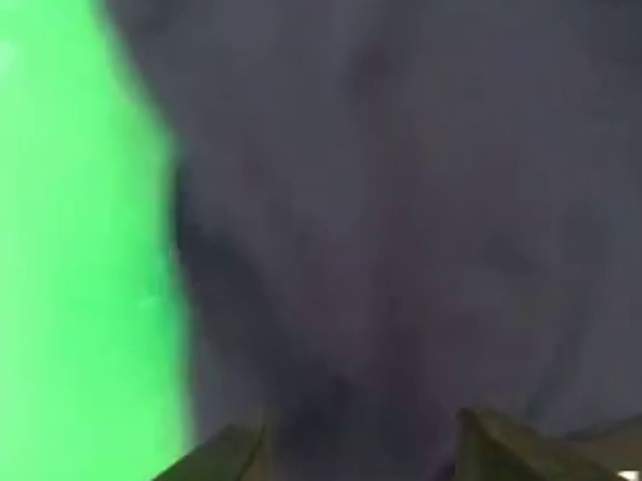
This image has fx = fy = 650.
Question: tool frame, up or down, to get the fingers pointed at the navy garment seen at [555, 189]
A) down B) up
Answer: B) up

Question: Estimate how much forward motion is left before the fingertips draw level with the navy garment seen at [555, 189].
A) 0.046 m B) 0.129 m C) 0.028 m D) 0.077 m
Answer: A) 0.046 m

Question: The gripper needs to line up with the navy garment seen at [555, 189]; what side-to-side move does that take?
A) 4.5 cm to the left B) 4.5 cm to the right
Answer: B) 4.5 cm to the right

